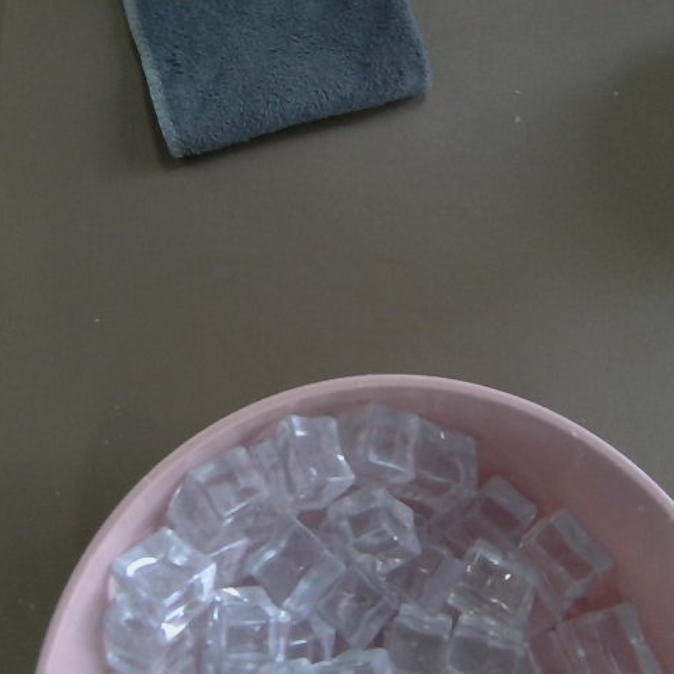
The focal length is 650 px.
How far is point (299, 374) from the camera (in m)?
0.287
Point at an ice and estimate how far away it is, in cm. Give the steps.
Pixel: (296, 569)
Edges: (267, 545), (324, 593)
Span in pixels = sqrt((324 - 267)^2 + (593 - 545)^2) = 75 px
Real span: about 2.6 cm
Distance from the camera = focal length * real span / span in pixels = 650 * 2.6 / 75 = 22.5 cm
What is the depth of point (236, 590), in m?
0.219
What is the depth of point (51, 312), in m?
0.294
